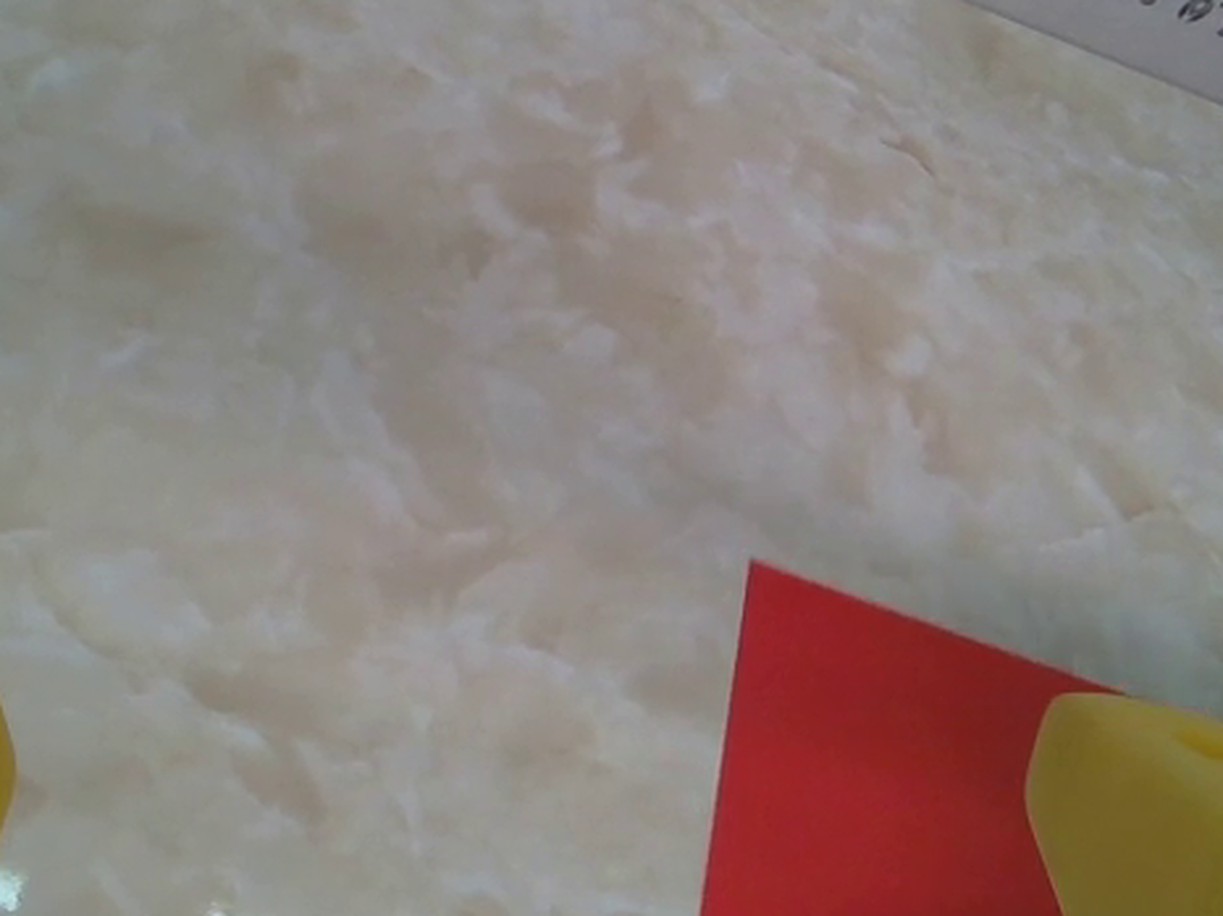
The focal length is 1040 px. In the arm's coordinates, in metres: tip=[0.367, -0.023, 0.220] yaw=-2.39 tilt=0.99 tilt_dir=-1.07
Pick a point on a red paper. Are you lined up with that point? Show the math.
Red paper: at (875, 854)
Spot straight below the gripper: (242, 841)
Offset right in the image ≈ 0.189 m
Offset up in the image ≈ 0.000 m
Image right, in the arm's axes = (cos(yaw), sin(yaw)) = (cos(-2.39), sin(-2.39)) = (-0.731, -0.683)
Image up, in the arm's axes = (-sin(yaw), cos(yaw)) = (0.683, -0.731)
Move = offset right × image right + offset up × image up = 0.189 × (-0.731, -0.683) + 0.000 × (0.683, -0.731) = (-0.138, -0.129) m
Target = tip + move = (0.367, -0.023) + (-0.138, -0.129) = (0.229, -0.152) m
Length of the move = √((-0.138)² + (-0.129)²) = 0.189 m
Lined up (within 0.02 m)? 0.189 ≥ 0.02, so no
